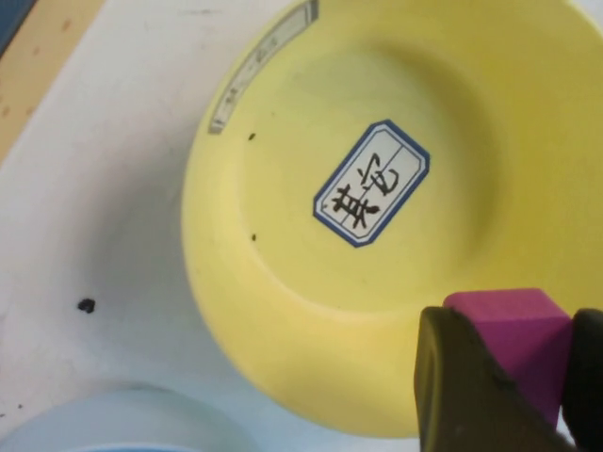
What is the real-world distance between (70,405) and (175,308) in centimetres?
4.7

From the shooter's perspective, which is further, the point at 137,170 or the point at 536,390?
the point at 137,170

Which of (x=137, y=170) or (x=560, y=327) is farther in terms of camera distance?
(x=137, y=170)

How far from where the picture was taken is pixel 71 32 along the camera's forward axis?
165 mm

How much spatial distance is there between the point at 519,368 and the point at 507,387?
0.115ft

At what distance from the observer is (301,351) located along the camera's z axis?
0.571 feet

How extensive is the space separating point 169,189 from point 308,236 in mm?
46

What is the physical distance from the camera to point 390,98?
0.175m

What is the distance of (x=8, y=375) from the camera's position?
7.16 inches

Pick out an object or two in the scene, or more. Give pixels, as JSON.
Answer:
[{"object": "white label", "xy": [370, 183]}]

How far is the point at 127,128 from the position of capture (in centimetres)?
17.4

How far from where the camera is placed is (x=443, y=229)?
7.57 inches

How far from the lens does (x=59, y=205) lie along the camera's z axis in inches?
6.89

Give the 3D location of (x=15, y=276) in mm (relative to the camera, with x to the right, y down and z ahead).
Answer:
(-88, 14, 176)

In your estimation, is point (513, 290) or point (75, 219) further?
point (75, 219)

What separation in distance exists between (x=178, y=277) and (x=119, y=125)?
51 mm

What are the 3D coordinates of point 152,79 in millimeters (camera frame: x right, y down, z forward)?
(-45, -45, 172)

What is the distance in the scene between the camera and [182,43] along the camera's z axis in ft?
0.564
